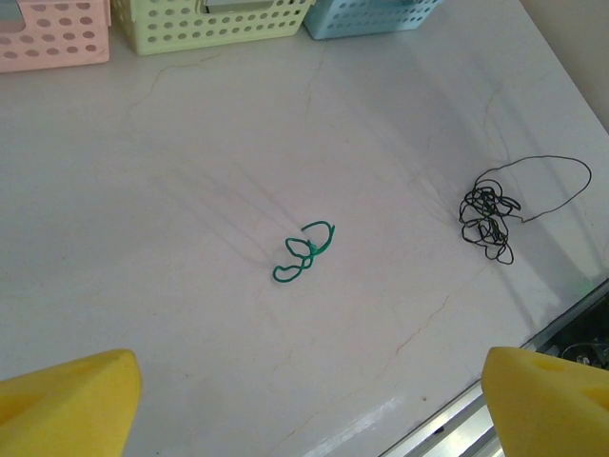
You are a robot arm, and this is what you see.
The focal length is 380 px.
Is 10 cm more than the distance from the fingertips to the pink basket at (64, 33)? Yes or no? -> no
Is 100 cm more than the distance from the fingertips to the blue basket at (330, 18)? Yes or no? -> yes
